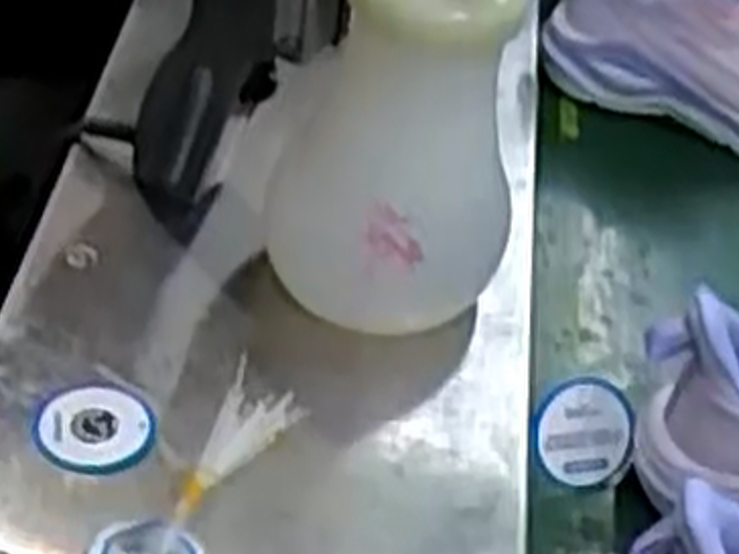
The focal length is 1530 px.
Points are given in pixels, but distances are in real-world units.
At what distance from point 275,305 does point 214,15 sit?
12.9 centimetres

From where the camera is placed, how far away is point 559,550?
634 mm

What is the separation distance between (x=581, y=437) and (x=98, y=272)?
22.6cm

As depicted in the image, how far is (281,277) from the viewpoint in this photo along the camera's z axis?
700 millimetres

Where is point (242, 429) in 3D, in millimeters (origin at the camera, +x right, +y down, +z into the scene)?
(-43, 52, 516)

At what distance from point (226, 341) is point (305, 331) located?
39 mm

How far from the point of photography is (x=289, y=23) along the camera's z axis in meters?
0.626

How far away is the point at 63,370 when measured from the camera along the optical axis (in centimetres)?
62.5

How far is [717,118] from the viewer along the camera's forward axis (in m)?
0.861

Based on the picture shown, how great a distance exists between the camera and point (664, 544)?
1.781 feet

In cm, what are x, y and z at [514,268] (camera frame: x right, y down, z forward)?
(6.7, -0.3, 71.2)

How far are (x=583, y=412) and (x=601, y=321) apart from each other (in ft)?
0.300

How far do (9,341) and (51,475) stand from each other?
0.082 m

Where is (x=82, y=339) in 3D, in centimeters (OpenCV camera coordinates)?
(-12.2, 2.7, 64.4)

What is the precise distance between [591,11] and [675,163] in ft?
0.317

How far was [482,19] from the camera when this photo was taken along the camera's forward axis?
1.888ft

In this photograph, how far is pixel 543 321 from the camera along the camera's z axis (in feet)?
2.454

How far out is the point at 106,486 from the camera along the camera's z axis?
0.585 m
